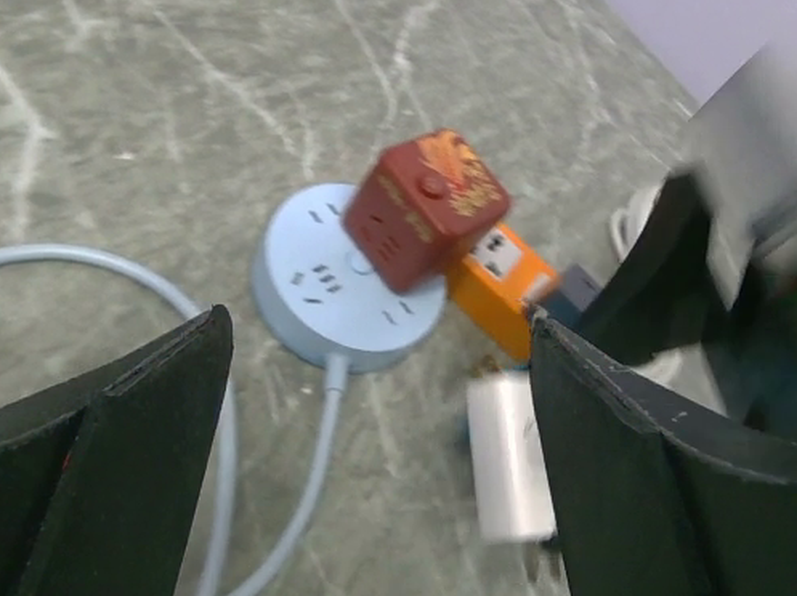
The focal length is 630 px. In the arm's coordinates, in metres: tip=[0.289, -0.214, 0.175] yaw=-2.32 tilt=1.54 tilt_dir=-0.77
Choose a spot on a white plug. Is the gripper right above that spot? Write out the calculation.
White plug: pixel (510, 478)
Going straight down, the gripper lands at: (233, 496)
Gap right in the image: about 0.083 m
Gap up in the image: about -0.003 m
Image right, in the arm's axes = (cos(yaw), sin(yaw)) = (cos(-2.32), sin(-2.32)) = (-0.681, -0.732)
Image up, in the arm's axes = (-sin(yaw), cos(yaw)) = (0.732, -0.681)
Move = gap right * image right + gap up * image up = 0.083 * (-0.681, -0.732) + (-0.003) * (0.732, -0.681) = (-0.059, -0.059) m
New position = tip + move = (0.289, -0.214) + (-0.059, -0.059) = (0.230, -0.273) m
Length of the move = sqrt((-0.059)^2 + (-0.059)^2) = 0.083 m
Lined up (within 0.02 m)? 0.083 >= 0.02, so no
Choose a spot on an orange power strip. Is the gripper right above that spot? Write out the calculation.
Orange power strip: pixel (504, 274)
Going straight down, the gripper lands at: (233, 496)
Gap right in the image: about 0.130 m
Gap up in the image: about 0.138 m
Image right, in the arm's axes = (cos(yaw), sin(yaw)) = (cos(-2.32), sin(-2.32)) = (-0.681, -0.732)
Image up, in the arm's axes = (-sin(yaw), cos(yaw)) = (0.732, -0.681)
Move = gap right * image right + gap up * image up = 0.130 * (-0.681, -0.732) + 0.138 * (0.732, -0.681) = (0.012, -0.189) m
New position = tip + move = (0.289, -0.214) + (0.012, -0.189) = (0.301, -0.403) m
Length of the move = sqrt(0.012^2 + (-0.189)^2) = 0.189 m
Lined up (within 0.02 m)? 0.189 >= 0.02, so no
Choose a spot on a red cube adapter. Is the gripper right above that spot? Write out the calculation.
Red cube adapter: pixel (428, 201)
Going straight down, the gripper lands at: (233, 496)
Gap right in the image: about 0.051 m
Gap up in the image: about 0.118 m
Image right, in the arm's axes = (cos(yaw), sin(yaw)) = (cos(-2.32), sin(-2.32)) = (-0.681, -0.732)
Image up, in the arm's axes = (-sin(yaw), cos(yaw)) = (0.732, -0.681)
Move = gap right * image right + gap up * image up = 0.051 * (-0.681, -0.732) + 0.118 * (0.732, -0.681) = (0.052, -0.118) m
New position = tip + move = (0.289, -0.214) + (0.052, -0.118) = (0.341, -0.332) m
Length of the move = sqrt(0.052^2 + (-0.118)^2) = 0.129 m
Lined up (within 0.02 m)? 0.129 >= 0.02, so no
